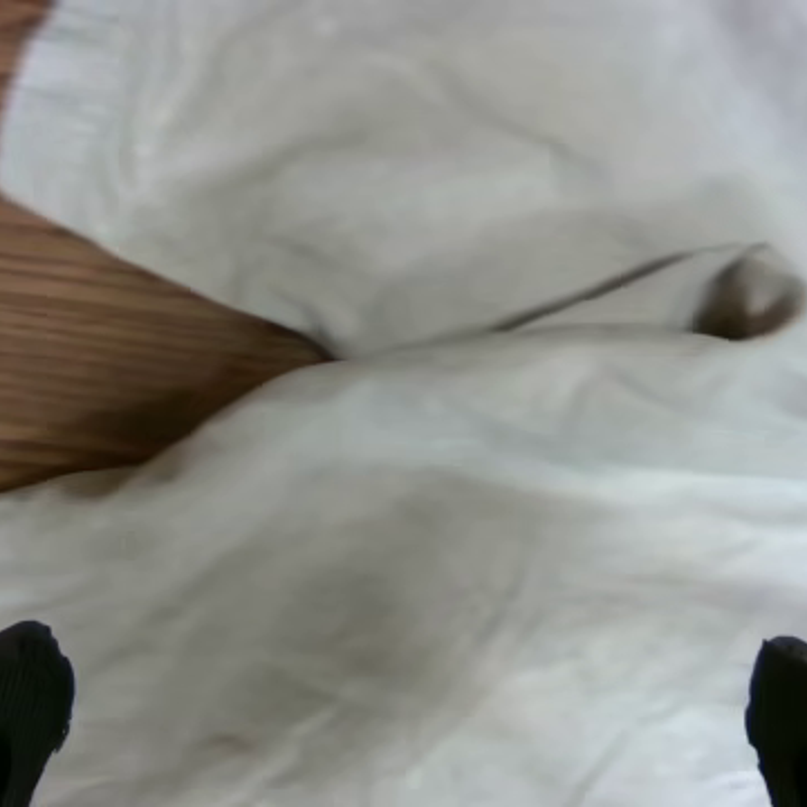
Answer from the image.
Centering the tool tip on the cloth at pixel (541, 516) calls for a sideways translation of 4 cm right.
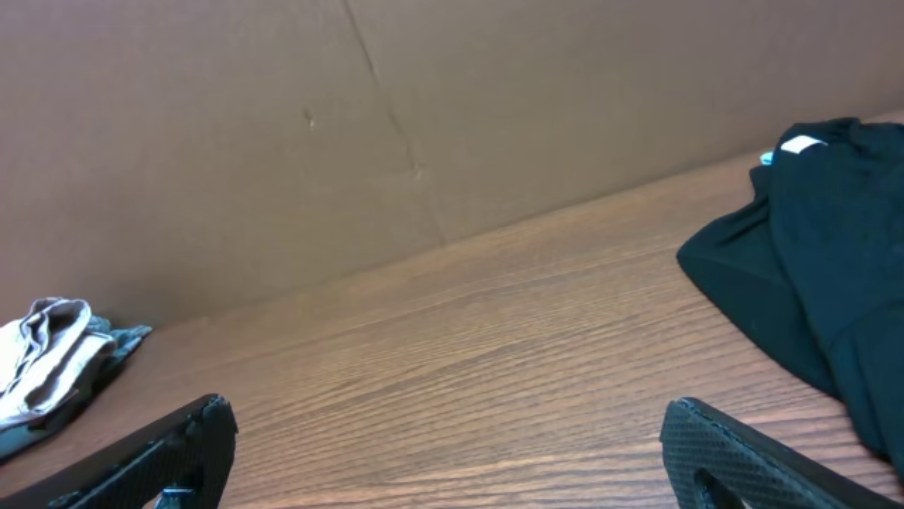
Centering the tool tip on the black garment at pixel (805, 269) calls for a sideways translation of 25 cm right.
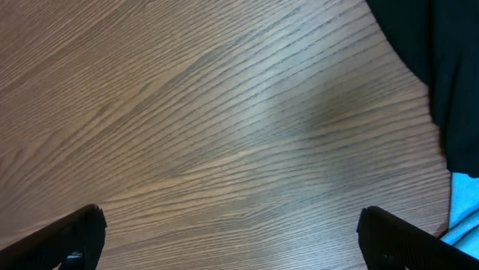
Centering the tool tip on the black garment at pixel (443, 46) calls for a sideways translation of 18 cm right.
